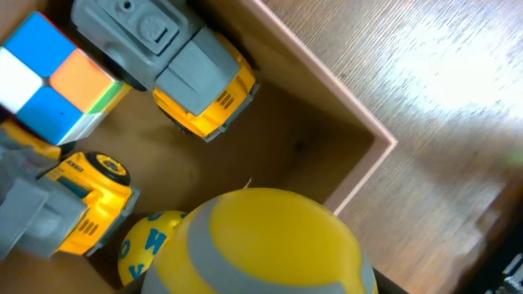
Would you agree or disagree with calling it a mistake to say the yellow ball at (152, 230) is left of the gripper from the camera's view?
disagree
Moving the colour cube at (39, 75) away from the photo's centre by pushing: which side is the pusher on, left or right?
right
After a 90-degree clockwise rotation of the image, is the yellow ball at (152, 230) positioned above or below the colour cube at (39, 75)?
below
